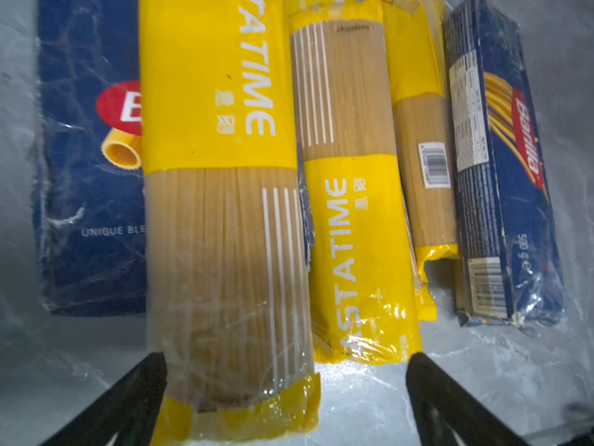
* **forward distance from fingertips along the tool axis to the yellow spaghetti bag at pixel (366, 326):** 6.0 centimeters
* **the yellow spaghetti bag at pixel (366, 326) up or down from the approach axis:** down
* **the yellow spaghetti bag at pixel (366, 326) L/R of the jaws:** right
